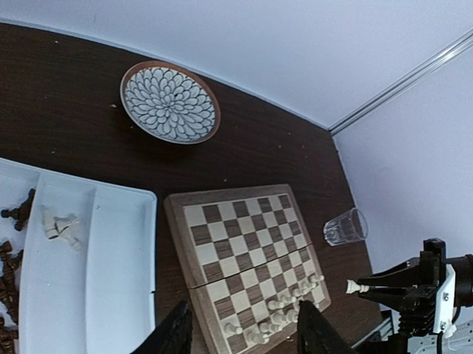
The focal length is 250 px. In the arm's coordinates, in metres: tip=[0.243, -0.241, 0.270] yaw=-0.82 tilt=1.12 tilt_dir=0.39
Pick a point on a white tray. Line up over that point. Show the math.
White tray: at (87, 299)
Going straight down, the gripper lands at: (127, 311)
Gap right in the picture ≈ -0.055 m
Gap up in the picture ≈ 0.004 m
Picture right, in the arm's axes = (cos(yaw), sin(yaw)) = (cos(-0.82), sin(-0.82)) = (0.682, -0.731)
Picture up, in the arm's axes = (-sin(yaw), cos(yaw)) = (0.731, 0.682)
Move = gap right × picture right + gap up × picture up = -0.055 × (0.682, -0.731) + 0.004 × (0.731, 0.682) = (-0.035, 0.043) m
Goal = tip + move = (0.243, -0.241) + (-0.035, 0.043) = (0.208, -0.198) m
Length of the move = √((-0.035)² + 0.043²) = 0.055 m
Lined up to begin with (within 0.02 m)? 0.055 ≥ 0.02, so no
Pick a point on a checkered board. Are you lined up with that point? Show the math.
Checkered board: at (242, 240)
Going straight down, the gripper lands at: (127, 311)
Gap right in the picture ≈ 0.163 m
Gap up in the picture ≈ 0.137 m
Picture right, in the arm's axes = (cos(yaw), sin(yaw)) = (cos(-0.82), sin(-0.82)) = (0.682, -0.731)
Picture up, in the arm's axes = (-sin(yaw), cos(yaw)) = (0.731, 0.682)
Move = gap right × picture right + gap up × picture up = 0.163 × (0.682, -0.731) + 0.137 × (0.731, 0.682) = (0.211, -0.026) m
Goal = tip + move = (0.243, -0.241) + (0.211, -0.026) = (0.454, -0.267) m
Length of the move = √(0.211² + (-0.026)²) = 0.213 m
Lined up (within 0.02 m)? 0.213 ≥ 0.02, so no
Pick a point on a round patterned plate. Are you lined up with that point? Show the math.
Round patterned plate: at (170, 102)
Going straight down, the gripper lands at: (127, 311)
Gap right in the picture ≈ -0.009 m, ignoring height (the point only appears right of the landing spot because of the viewpoint)
Gap up in the picture ≈ 0.375 m
Picture right, in the arm's axes = (cos(yaw), sin(yaw)) = (cos(-0.82), sin(-0.82)) = (0.682, -0.731)
Picture up, in the arm's axes = (-sin(yaw), cos(yaw)) = (0.731, 0.682)
Move = gap right × picture right + gap up × picture up = -0.009 × (0.682, -0.731) + 0.375 × (0.731, 0.682) = (0.268, 0.262) m
Goal = tip + move = (0.243, -0.241) + (0.268, 0.262) = (0.511, 0.021) m
Length of the move = √(0.268² + 0.262²) = 0.375 m
Lined up (within 0.02 m)? 0.375 ≥ 0.02, so no
